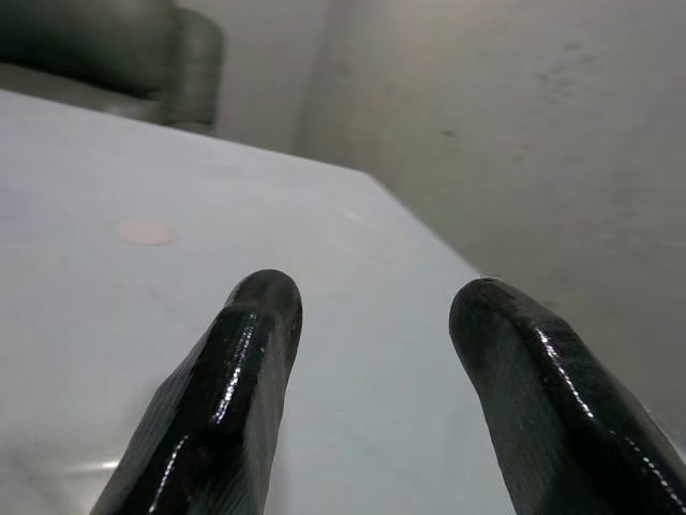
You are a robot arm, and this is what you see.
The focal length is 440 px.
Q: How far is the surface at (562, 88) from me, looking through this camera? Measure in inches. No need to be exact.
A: 32in
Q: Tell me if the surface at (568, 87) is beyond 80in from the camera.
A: no
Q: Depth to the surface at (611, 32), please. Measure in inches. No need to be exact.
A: 31in
